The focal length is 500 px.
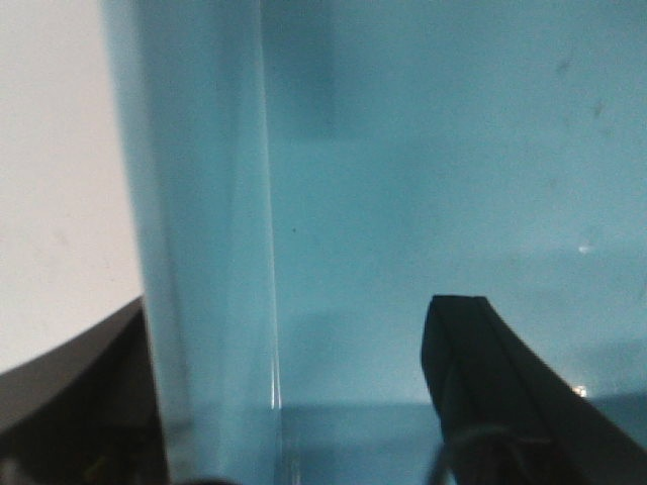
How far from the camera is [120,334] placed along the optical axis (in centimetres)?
8.7

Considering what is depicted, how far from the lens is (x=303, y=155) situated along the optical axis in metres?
0.167

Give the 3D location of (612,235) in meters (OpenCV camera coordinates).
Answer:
(0.108, 0.006, 0.182)

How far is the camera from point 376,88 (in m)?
0.162

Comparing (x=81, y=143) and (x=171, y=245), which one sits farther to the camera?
(x=81, y=143)

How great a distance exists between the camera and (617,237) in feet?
0.599

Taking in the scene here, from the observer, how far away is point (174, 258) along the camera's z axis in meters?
0.117

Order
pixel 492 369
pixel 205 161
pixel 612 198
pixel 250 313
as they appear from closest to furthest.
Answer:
pixel 492 369 < pixel 205 161 < pixel 250 313 < pixel 612 198

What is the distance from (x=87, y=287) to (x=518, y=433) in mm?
162

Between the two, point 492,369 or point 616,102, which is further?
point 616,102

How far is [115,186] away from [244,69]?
0.219 ft

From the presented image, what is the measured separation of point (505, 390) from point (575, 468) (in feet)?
0.057

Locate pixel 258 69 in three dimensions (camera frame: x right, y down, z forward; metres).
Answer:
(-0.017, -0.047, 0.156)

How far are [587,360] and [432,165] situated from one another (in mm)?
102

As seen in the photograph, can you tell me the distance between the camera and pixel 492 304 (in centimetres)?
18.7

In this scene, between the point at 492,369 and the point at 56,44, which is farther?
the point at 56,44

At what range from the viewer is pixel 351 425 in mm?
202

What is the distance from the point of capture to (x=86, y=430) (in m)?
0.074

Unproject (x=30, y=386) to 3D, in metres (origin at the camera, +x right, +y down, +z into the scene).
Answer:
(-0.040, 0.024, 0.072)

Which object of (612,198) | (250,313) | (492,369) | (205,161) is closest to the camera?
(492,369)

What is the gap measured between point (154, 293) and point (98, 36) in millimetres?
111

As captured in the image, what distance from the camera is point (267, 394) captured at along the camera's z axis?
0.181 metres

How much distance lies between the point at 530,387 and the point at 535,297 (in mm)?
120
